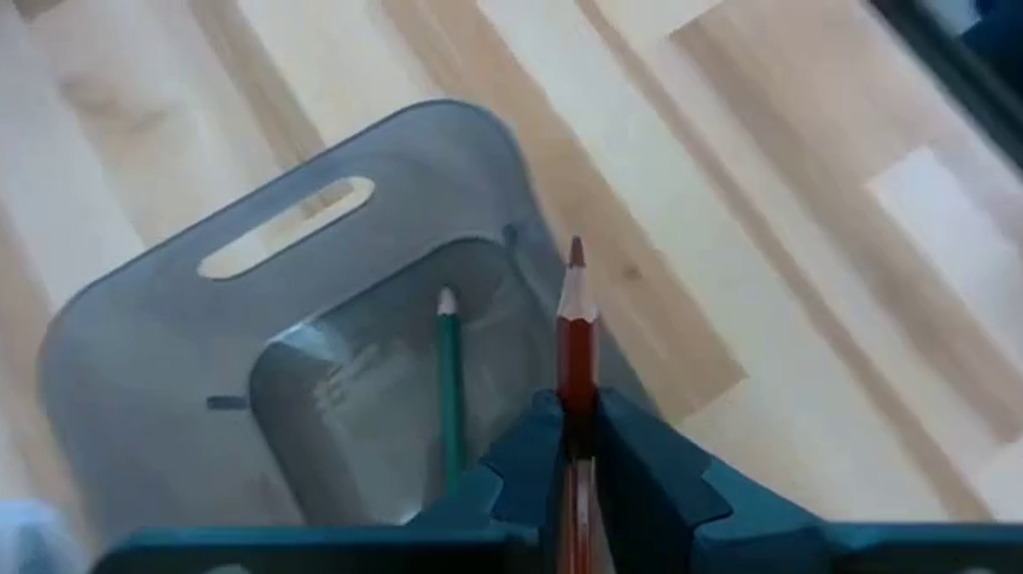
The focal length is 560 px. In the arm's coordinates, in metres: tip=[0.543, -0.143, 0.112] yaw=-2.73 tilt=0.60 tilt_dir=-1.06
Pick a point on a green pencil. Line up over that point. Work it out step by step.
Green pencil: pixel (445, 384)
Where the gripper would land: (569, 436)
Offset right in the image ~ -0.049 m
Offset up in the image ~ 0.020 m
Image right, in the arm's axes = (cos(yaw), sin(yaw)) = (cos(-2.73), sin(-2.73)) = (-0.916, -0.400)
Image up, in the arm's axes = (-sin(yaw), cos(yaw)) = (0.400, -0.916)
Move = offset right * image right + offset up * image up = -0.049 * (-0.916, -0.400) + 0.020 * (0.400, -0.916) = (0.053, 0.001) m
Goal = tip + move = (0.543, -0.143) + (0.053, 0.001) = (0.596, -0.142) m
Length of the move = sqrt(0.053**2 + 0.001**2) = 0.053 m
Already lined up (within 0.02 m)? 0.053 >= 0.02, so no
